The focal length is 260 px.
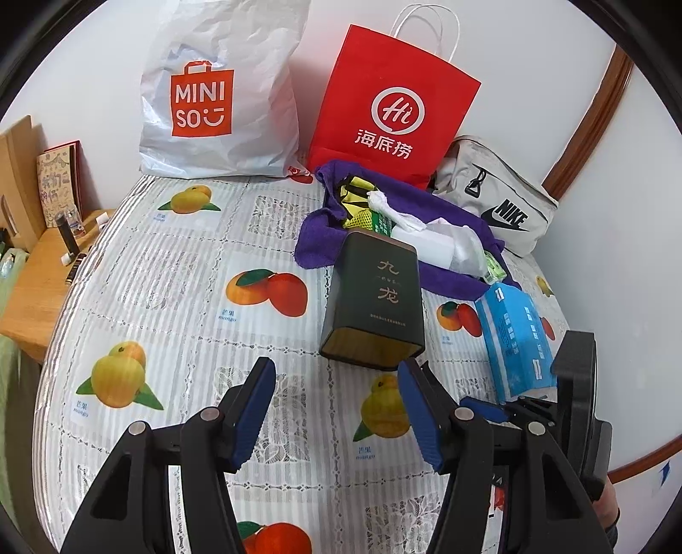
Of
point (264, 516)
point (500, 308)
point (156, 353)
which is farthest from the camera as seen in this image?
point (500, 308)

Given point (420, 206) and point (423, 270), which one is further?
point (420, 206)

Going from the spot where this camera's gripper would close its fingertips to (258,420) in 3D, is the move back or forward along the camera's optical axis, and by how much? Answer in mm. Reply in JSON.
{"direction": "back", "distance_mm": 41}

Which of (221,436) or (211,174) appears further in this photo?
(211,174)

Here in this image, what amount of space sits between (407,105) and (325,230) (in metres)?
0.26

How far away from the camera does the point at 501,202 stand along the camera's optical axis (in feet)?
1.43

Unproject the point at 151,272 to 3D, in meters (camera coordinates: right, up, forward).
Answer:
(-0.193, 0.025, 0.223)

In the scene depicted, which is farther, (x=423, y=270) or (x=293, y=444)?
(x=423, y=270)

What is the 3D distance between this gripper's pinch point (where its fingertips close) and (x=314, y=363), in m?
0.10

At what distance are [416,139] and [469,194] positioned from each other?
16.3 cm

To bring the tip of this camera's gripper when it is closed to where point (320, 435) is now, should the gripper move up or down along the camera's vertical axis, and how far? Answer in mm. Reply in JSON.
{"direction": "down", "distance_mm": 78}

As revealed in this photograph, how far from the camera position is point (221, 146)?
0.894 feet

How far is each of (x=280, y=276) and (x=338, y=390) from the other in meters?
0.13

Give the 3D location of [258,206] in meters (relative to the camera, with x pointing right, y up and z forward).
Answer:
(-0.105, 0.120, 0.326)

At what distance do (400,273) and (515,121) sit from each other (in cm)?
59.2

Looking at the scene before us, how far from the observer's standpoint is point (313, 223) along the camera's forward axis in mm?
265

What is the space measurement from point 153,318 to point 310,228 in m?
0.18

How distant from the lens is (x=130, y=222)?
245 millimetres

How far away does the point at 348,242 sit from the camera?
0.810ft

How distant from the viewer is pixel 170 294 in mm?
219

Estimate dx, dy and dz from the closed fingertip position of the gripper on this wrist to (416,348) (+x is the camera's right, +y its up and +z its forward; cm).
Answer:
(6.5, -0.8, 7.3)

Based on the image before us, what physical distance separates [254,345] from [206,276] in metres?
0.09

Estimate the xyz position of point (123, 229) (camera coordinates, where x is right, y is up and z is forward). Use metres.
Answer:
(-0.264, 0.083, 0.236)

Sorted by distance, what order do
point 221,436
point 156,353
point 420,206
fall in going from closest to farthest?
point 221,436, point 156,353, point 420,206

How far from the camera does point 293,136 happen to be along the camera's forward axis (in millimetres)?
345

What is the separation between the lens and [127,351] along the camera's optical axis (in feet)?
0.56

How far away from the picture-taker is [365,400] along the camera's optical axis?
223 mm
